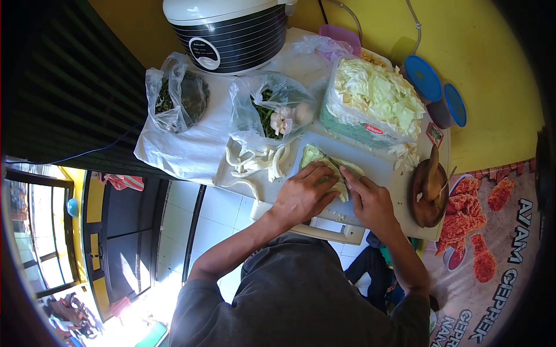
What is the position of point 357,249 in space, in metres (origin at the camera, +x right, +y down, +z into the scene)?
(0.702, 0.687, 1.344)

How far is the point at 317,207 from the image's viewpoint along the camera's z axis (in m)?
0.321

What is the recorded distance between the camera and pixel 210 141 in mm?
361

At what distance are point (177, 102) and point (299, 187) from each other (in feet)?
0.882

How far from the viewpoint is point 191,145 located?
360mm

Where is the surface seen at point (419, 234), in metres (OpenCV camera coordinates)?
(0.414, 0.184, 0.368)

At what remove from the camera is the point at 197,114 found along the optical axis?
0.344m

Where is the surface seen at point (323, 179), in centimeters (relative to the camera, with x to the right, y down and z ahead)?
(9.4, 1.7, 34.9)

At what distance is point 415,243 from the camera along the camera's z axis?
112.0cm

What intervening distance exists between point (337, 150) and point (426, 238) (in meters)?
0.409

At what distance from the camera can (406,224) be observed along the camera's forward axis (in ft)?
1.208

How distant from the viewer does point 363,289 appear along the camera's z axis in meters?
1.267

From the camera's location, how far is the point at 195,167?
35.3 cm

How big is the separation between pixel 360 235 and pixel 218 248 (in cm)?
32.9

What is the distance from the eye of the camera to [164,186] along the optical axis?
1.173 metres

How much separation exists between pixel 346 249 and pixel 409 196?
1163mm

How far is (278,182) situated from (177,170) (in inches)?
8.87

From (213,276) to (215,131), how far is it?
1.005 feet
